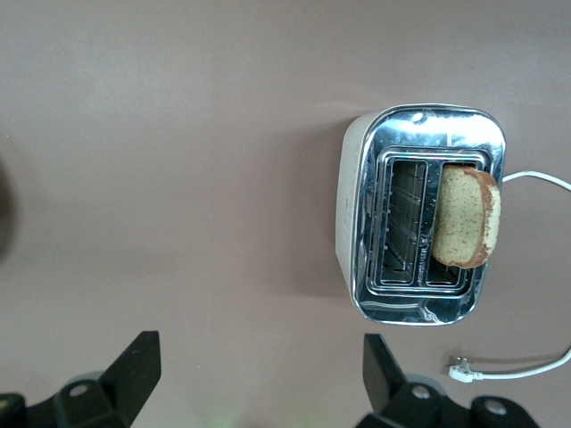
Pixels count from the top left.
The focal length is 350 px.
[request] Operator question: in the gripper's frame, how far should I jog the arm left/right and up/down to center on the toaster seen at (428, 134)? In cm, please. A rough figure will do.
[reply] The gripper should go 16 centimeters to the right and 12 centimeters up.
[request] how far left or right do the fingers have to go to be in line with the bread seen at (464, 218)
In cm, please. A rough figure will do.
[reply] From here, 19 centimeters to the right.
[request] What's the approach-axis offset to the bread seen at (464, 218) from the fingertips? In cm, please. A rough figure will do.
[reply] 19 centimeters more.
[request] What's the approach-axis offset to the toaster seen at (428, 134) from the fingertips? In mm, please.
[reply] Roughly 200 millimeters ahead of the tips.
